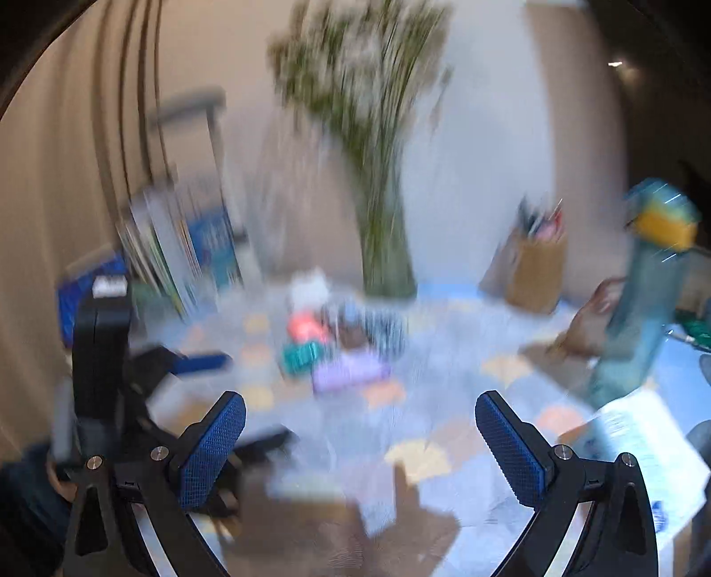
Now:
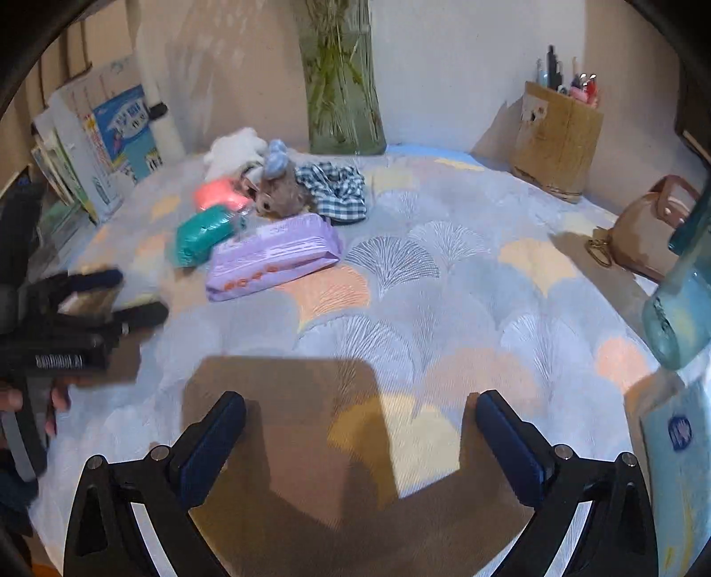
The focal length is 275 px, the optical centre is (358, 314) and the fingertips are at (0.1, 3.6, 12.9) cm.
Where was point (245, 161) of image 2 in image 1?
[323, 303]
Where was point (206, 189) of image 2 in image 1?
[297, 322]
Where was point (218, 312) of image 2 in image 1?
[321, 405]
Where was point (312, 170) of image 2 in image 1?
[371, 320]
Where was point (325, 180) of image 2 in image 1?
[379, 327]
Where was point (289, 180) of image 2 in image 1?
[359, 329]
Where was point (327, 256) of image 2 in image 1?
[383, 374]
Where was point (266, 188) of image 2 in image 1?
[343, 331]
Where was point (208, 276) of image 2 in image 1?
[315, 384]
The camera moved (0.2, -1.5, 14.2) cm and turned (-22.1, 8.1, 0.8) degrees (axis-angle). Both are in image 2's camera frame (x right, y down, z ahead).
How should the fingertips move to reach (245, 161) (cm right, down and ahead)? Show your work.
Same point in image 1: (323, 303)
Lens distortion: too large to triangulate
Estimated depth: about 24.8 cm
Right of the camera: about -12.3 cm
Down from the camera: about -16.8 cm
From the fingertips = (right, down, depth) - fingertips = (-12.3, -16.8, 24.8) - (0.1, 3.6, 12.9) = (-12.4, -20.4, 11.9) cm
Would the fingertips close on that exact spot? no
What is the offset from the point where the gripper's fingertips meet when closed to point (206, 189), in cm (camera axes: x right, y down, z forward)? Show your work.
Same point in image 1: (297, 322)
Lens distortion: too large to triangulate
Estimated depth: about 20.9 cm
Right of the camera: about -14.2 cm
Down from the camera: about -11.7 cm
From the fingertips = (right, down, depth) - fingertips = (-14.2, -11.7, 20.9) - (0.1, 3.6, 12.9) = (-14.3, -15.3, 8.0) cm
Would the fingertips close on that exact spot? no
